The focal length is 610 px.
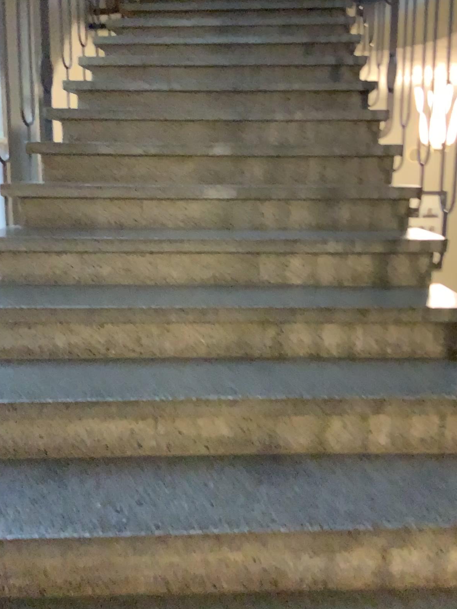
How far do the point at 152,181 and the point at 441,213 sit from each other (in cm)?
114

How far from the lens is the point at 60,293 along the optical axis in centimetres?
203

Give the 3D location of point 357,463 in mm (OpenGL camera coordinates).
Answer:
(326, -402, -1558)

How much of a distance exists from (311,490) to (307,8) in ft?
12.2

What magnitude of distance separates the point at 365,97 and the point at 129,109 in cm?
117

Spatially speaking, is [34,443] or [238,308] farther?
[238,308]

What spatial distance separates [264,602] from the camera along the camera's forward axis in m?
1.32

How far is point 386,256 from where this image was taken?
2056 mm

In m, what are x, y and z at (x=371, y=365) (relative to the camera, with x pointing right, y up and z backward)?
(0.41, -0.18, -1.76)

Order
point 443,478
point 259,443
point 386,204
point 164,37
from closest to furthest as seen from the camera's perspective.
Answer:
point 443,478, point 259,443, point 386,204, point 164,37

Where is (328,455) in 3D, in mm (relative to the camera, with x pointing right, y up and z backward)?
(260, -392, -1604)

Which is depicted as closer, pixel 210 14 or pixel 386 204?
pixel 386 204

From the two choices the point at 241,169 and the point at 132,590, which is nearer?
the point at 132,590

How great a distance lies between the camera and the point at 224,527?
51.9 inches

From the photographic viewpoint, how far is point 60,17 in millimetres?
3137

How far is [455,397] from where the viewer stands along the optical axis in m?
1.56

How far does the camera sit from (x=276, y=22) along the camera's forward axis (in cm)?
389

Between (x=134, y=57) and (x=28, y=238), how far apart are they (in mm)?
1746

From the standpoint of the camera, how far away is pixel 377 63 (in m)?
3.00

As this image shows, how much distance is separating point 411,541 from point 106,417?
2.52 ft

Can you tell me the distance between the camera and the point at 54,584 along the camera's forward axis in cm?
133

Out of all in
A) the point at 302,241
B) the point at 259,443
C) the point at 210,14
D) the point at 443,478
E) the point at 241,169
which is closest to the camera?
the point at 443,478

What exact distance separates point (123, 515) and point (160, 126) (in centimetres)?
197
